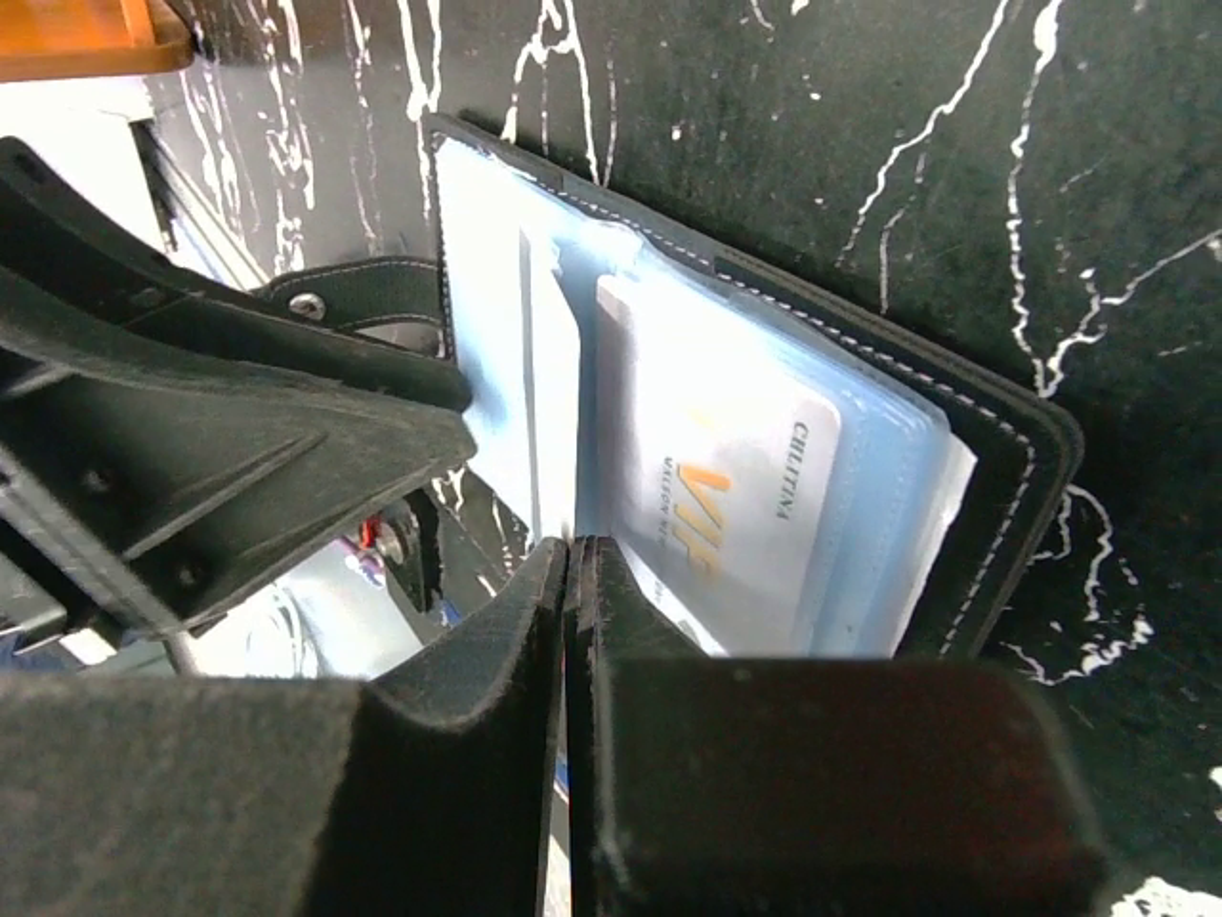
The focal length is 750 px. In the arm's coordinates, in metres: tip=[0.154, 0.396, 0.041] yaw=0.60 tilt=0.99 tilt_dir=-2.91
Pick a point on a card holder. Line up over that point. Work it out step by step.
Card holder: at (1024, 440)
Spot straight below the gripper: (621, 528)
Gap right in the image ≈ 0.066 m
Gap up in the image ≈ 0.051 m
Image right, in the arm's axes = (cos(yaw), sin(yaw)) = (cos(0.60), sin(0.60)) = (0.825, 0.565)
Image up, in the arm's axes = (-sin(yaw), cos(yaw)) = (-0.565, 0.825)
Move = gap right × image right + gap up × image up = 0.066 × (0.825, 0.565) + 0.051 × (-0.565, 0.825) = (0.026, 0.079) m
Goal = tip + move = (0.154, 0.396) + (0.026, 0.079) = (0.180, 0.475) m
Distance to move = √(0.026² + 0.079²) = 0.083 m
Lined up to begin with (within 0.02 m)? 0.083 ≥ 0.02, so no
